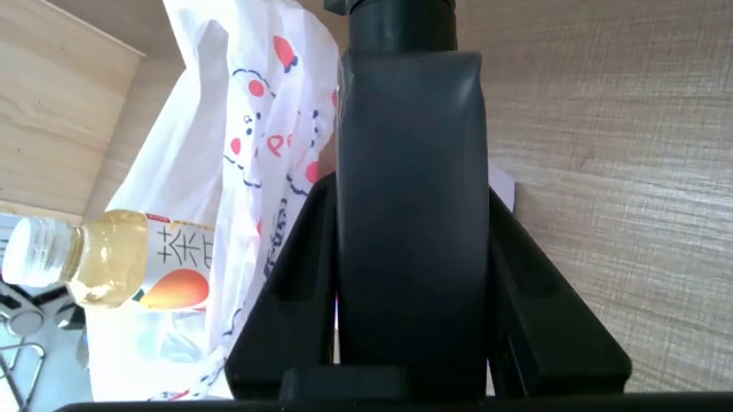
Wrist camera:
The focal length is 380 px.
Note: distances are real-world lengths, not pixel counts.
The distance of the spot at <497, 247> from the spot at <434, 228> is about 0.8 inches.
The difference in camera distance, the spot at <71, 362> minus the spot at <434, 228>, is 80.4 inches.
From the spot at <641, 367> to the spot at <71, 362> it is 109.2 inches.
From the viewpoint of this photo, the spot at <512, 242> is 3.8 inches away.
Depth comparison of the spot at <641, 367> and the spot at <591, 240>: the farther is the spot at <591, 240>.
